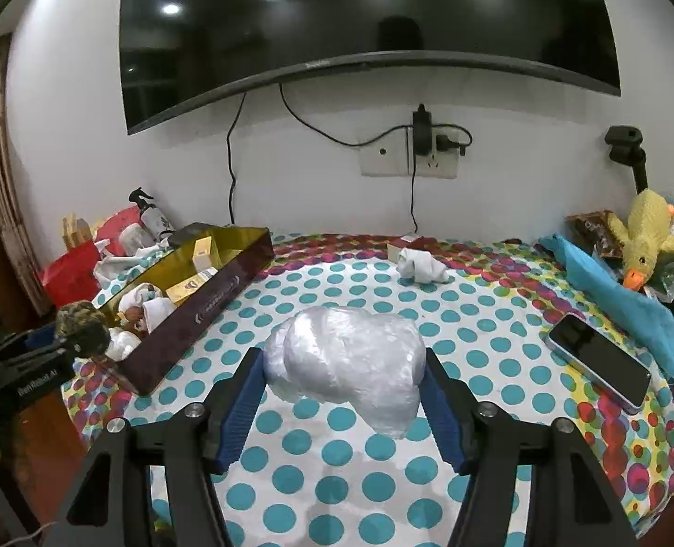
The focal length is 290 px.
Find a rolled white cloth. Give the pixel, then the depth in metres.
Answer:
[422, 266], 0.359 metres

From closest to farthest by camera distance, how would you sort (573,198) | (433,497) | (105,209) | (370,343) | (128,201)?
1. (370,343)
2. (433,497)
3. (573,198)
4. (128,201)
5. (105,209)

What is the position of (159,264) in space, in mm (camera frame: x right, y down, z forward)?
(-297, -16, 416)

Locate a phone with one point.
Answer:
[597, 364]

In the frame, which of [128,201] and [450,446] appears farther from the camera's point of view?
[128,201]

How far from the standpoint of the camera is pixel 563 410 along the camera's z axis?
0.177 m

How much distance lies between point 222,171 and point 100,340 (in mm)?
489

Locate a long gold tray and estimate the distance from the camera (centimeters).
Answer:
(210, 303), 34.5 centimeters

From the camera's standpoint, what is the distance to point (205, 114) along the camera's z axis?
0.510 m

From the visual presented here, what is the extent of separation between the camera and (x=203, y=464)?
5.4 cm

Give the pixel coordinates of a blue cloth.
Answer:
[620,298]

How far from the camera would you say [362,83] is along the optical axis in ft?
1.341

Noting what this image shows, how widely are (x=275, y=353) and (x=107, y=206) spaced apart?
3.464ft

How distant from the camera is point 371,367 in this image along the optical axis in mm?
88

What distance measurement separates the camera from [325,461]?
0.610 ft

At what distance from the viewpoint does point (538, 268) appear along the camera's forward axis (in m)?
0.383

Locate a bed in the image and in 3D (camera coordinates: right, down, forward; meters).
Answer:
[480,336], at (0.158, 0.068, 0.282)

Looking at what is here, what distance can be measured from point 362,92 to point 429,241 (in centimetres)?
29.0

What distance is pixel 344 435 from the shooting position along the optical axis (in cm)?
20.6

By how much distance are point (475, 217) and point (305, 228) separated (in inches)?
13.30

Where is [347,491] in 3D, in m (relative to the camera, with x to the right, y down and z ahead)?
(0.007, 0.156, 0.162)

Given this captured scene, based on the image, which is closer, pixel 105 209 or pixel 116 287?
pixel 116 287
